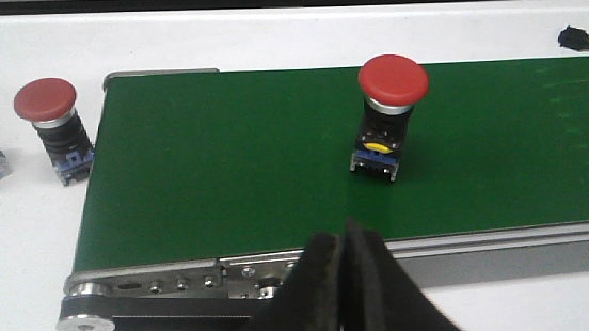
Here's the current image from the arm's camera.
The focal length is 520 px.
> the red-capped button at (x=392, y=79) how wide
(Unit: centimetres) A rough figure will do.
4cm
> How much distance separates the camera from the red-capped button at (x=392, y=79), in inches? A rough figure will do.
11in
